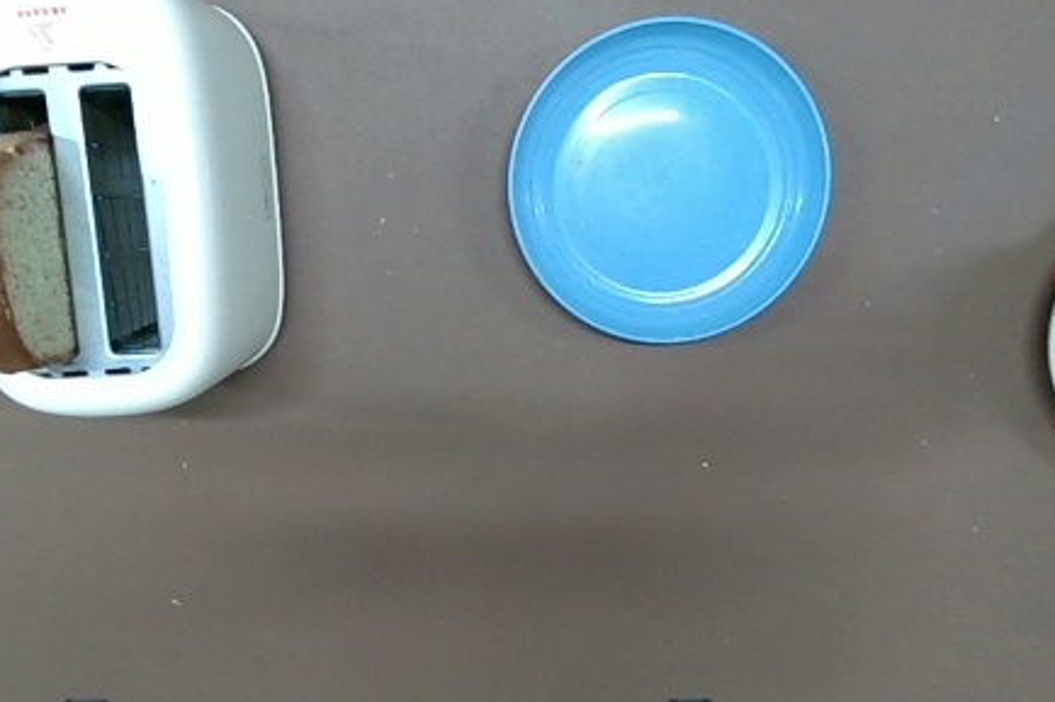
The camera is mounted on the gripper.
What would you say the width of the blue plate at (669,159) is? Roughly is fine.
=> 20 centimetres.
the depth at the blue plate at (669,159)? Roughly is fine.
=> 59 centimetres.
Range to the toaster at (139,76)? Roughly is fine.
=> 44 centimetres.
